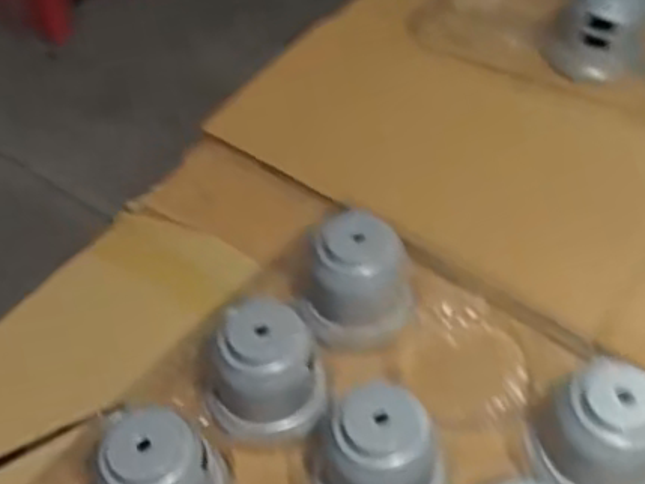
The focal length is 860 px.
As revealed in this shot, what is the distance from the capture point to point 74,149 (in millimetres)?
1995

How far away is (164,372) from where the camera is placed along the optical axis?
65.4cm

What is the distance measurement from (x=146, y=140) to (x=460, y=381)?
5.077 ft

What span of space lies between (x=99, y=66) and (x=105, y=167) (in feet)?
0.815

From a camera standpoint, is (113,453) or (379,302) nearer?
(113,453)

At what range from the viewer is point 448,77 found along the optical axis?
877mm

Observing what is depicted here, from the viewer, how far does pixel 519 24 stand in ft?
2.946

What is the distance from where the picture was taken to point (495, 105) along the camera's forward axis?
0.858 m

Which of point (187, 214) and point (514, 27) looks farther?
point (514, 27)

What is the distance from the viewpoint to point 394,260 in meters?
0.640

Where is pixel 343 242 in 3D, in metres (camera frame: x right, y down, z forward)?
(0.015, 0.001, 0.632)

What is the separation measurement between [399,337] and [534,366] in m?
0.105

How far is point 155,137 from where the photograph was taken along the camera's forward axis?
6.815ft

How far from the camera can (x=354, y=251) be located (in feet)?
2.070

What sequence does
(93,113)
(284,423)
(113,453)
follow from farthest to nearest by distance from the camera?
1. (93,113)
2. (284,423)
3. (113,453)

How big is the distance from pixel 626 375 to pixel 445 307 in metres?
0.165

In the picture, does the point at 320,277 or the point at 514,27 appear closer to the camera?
the point at 320,277

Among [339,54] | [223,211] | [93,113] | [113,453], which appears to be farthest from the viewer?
[93,113]

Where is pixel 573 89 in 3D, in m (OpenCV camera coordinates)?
(0.241, -0.146, 0.839)

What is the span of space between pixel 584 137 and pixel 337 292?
1.073 feet

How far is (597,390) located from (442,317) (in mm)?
154

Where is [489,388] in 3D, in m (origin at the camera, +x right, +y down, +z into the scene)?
(0.127, 0.111, 0.660)

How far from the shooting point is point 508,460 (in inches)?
24.21
